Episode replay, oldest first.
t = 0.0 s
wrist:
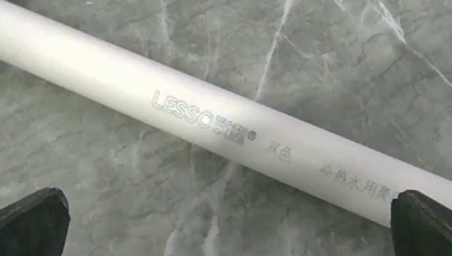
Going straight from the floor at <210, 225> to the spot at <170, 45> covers 94 millimetres.
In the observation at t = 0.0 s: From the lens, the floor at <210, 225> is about 224 millimetres away.
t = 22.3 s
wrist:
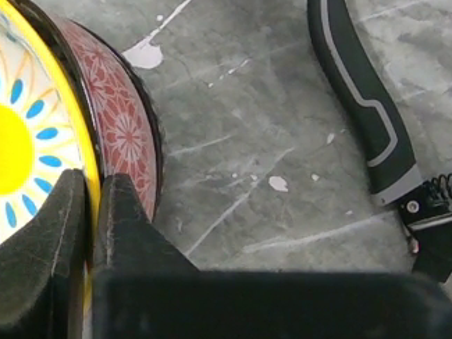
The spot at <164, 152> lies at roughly 269 millimetres from the camera.
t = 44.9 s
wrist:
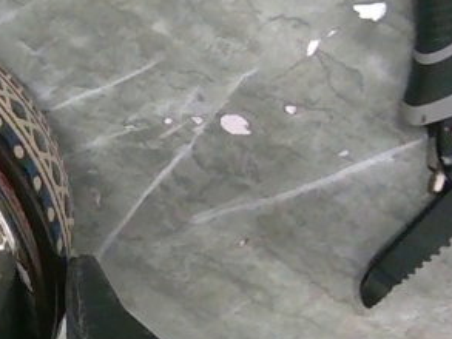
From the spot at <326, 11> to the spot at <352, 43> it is 11 millimetres.
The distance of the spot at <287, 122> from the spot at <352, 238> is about 41 millimetres.
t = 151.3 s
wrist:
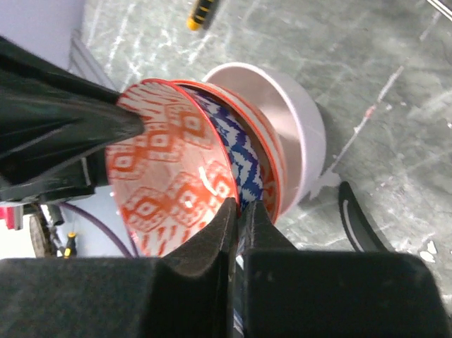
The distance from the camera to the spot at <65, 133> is 182 millimetres.
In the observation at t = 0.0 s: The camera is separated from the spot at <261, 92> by 257 millimetres.
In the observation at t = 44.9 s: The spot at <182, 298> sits 217 millimetres from the camera.
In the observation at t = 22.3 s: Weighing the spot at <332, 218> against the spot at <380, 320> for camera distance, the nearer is the spot at <380, 320>.
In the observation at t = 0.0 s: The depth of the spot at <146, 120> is 231 millimetres.
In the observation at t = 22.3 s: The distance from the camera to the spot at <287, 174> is 265 millimetres.
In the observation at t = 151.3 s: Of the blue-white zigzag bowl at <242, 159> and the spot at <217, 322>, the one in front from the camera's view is the spot at <217, 322>.
